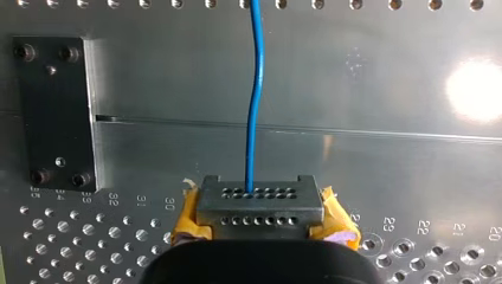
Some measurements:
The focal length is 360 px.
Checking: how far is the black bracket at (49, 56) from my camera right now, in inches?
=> 8.8
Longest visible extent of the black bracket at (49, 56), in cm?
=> 9.8
